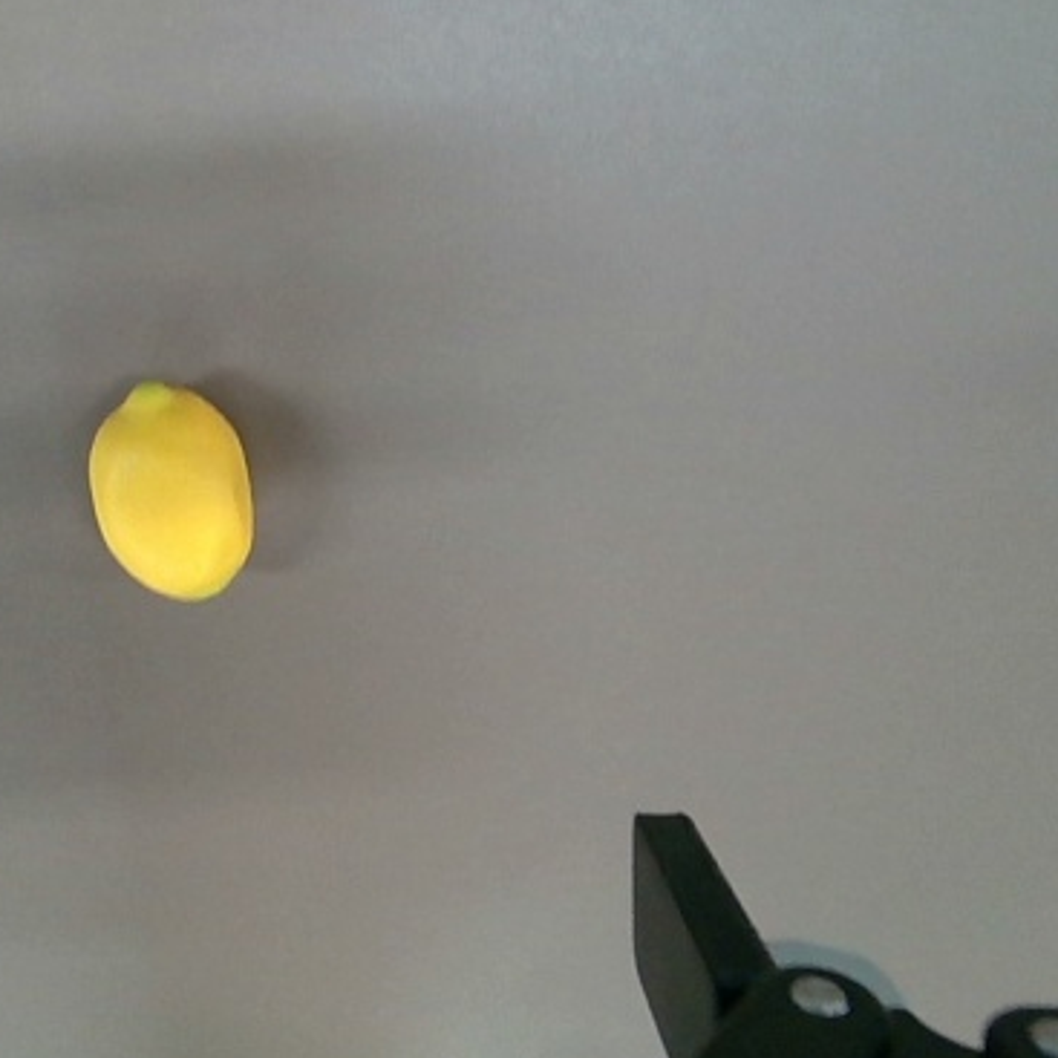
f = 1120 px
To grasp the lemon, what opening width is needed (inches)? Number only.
2.4
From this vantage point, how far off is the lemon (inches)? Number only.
16.9
